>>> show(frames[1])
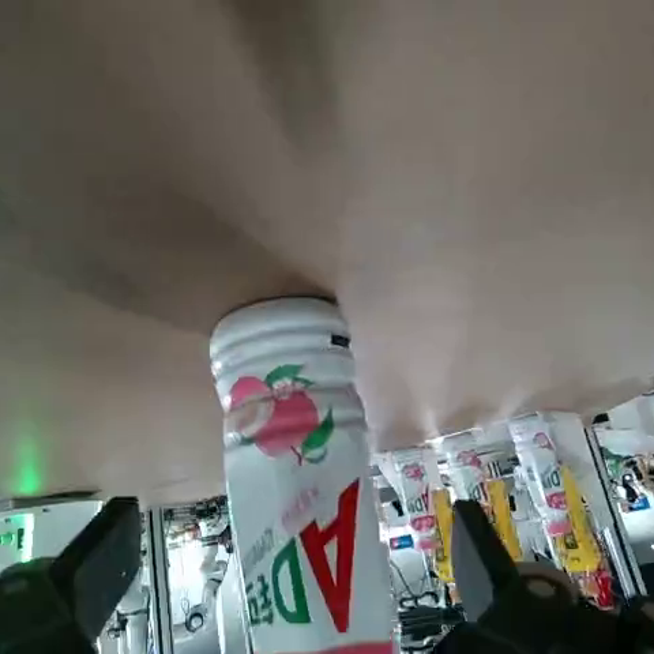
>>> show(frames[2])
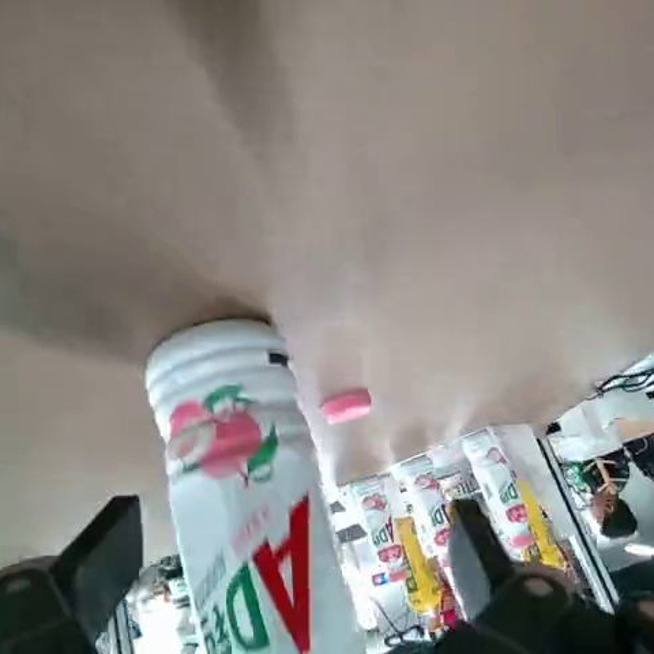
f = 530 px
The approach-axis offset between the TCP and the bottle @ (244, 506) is 3.6 centimeters.
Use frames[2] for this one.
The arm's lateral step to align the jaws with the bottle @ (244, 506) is 2.2 centimeters left.
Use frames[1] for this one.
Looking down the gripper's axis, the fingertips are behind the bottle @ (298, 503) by 3.9 centimeters.
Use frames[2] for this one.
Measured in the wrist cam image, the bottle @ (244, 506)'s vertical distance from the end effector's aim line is 1.7 centimeters down.
